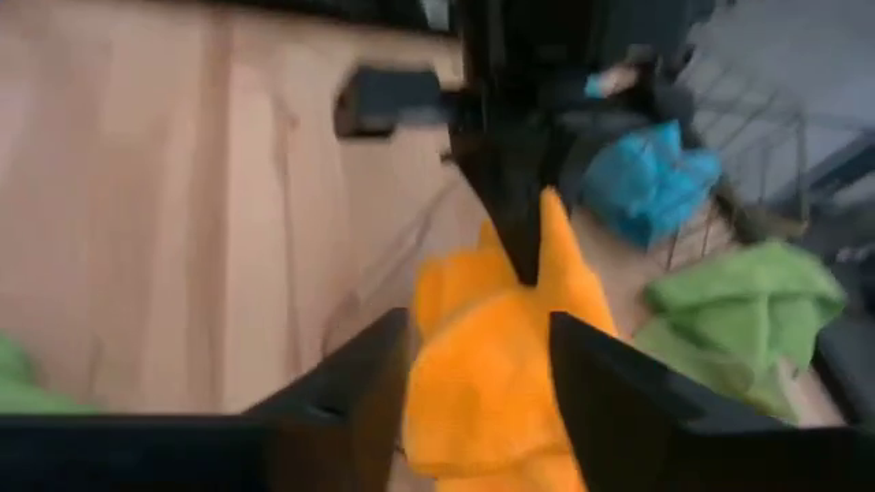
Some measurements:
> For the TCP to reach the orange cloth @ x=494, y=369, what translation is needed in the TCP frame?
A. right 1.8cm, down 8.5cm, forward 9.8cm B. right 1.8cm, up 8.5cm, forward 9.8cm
A.
